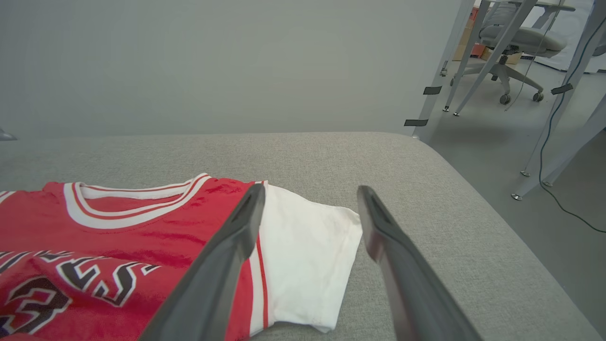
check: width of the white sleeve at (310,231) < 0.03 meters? no
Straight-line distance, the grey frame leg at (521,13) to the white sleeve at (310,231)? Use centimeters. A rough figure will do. 150 centimeters
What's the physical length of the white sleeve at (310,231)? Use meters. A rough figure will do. 0.12 meters
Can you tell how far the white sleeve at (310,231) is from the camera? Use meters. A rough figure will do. 0.24 meters
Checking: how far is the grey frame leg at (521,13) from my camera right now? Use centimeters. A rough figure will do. 101 centimeters
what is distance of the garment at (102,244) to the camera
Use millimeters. 214 millimeters
